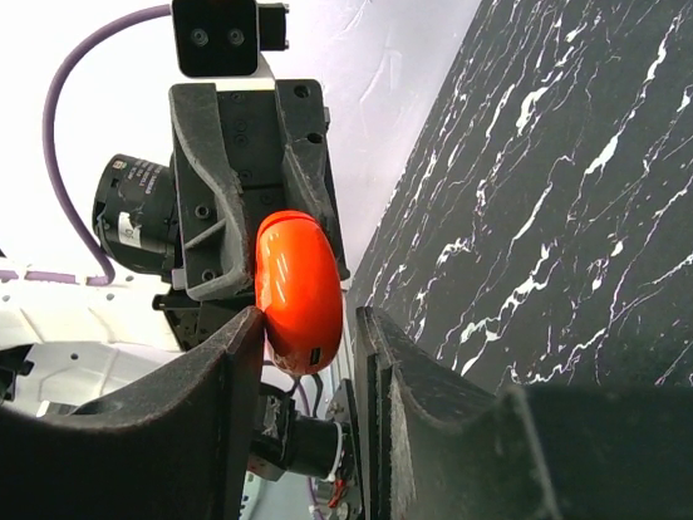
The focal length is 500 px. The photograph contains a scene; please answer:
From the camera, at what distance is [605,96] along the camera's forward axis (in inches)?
12.72

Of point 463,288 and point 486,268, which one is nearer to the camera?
point 486,268

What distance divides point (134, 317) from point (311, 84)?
222mm

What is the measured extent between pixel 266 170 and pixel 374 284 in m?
0.431

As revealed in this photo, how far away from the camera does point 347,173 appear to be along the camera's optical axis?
718 mm

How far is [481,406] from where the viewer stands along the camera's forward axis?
0.075 metres

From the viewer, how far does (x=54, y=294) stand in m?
0.364

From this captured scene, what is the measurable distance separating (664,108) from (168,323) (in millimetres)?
340

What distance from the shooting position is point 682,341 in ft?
0.719

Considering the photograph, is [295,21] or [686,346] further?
[295,21]

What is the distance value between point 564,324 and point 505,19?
0.373 m

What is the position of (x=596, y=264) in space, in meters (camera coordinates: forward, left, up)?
(0.283, -0.143, -0.003)

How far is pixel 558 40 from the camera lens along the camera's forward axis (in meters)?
0.403

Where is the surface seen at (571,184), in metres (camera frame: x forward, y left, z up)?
(0.327, -0.149, 0.050)

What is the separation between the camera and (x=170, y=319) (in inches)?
13.85

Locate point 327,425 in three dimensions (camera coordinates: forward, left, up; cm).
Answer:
(54.4, 2.2, -18.2)

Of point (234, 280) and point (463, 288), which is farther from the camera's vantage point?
point (463, 288)

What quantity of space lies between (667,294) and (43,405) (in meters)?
0.496

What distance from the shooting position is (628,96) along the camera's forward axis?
0.302m

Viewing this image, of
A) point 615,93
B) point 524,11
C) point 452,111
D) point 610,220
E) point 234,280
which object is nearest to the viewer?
point 234,280

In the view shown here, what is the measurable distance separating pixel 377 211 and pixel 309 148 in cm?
53.4

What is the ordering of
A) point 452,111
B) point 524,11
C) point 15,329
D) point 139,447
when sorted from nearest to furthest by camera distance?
point 139,447
point 15,329
point 524,11
point 452,111

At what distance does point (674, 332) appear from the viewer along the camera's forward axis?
0.224 meters
